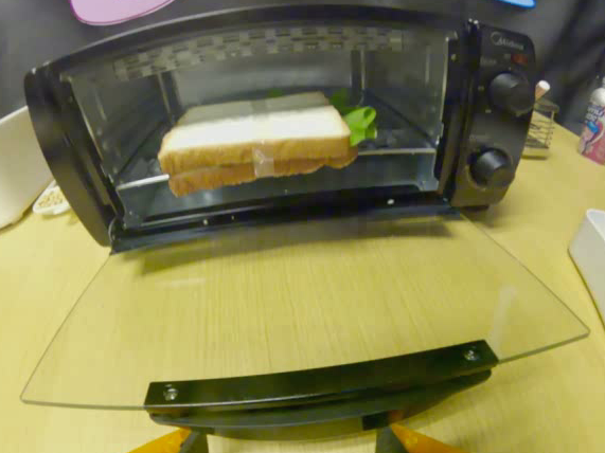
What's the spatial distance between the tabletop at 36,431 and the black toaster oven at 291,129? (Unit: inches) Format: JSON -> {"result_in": 10.8}
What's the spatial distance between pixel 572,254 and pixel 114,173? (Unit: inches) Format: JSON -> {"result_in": 14.5}
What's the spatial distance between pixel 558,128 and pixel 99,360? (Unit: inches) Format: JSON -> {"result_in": 32.4}
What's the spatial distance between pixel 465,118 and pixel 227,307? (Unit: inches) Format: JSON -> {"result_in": 8.6}
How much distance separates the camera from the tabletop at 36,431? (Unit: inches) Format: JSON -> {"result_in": 5.3}
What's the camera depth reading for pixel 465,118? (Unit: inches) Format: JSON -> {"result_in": 8.4}
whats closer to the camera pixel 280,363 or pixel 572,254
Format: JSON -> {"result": "pixel 280,363"}
